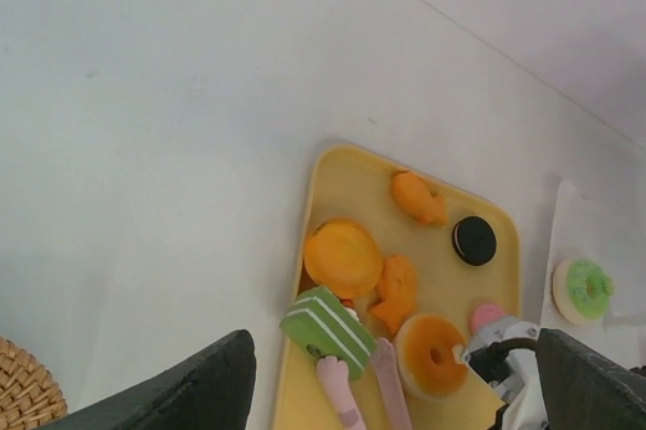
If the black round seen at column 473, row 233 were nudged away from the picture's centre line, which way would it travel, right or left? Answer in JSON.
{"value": "right"}

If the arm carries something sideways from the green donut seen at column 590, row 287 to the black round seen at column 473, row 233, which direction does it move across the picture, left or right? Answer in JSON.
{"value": "left"}

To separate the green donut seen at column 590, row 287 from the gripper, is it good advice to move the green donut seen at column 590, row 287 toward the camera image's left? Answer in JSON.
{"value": "no"}

